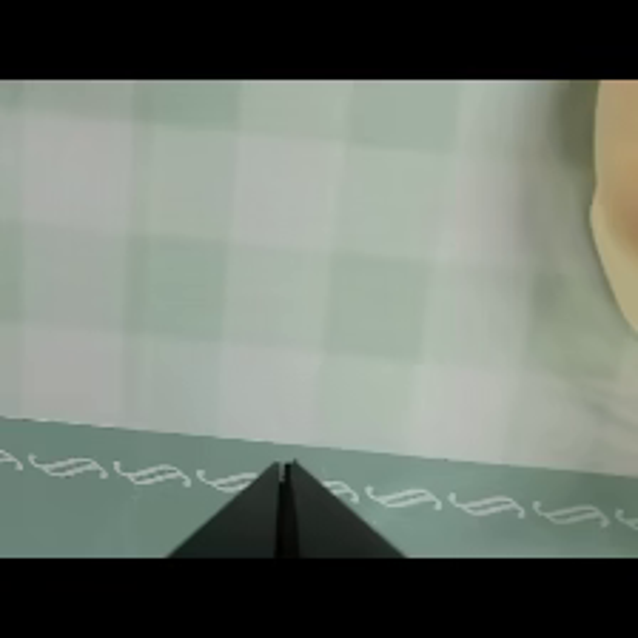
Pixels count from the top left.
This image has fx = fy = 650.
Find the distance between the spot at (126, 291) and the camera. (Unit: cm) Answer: ~26.3cm
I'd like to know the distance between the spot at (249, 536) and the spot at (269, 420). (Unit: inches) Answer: ~5.3in
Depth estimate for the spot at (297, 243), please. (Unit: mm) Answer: ~257mm
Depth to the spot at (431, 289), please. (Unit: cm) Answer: ~26.0cm
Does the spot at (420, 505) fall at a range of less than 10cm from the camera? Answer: No
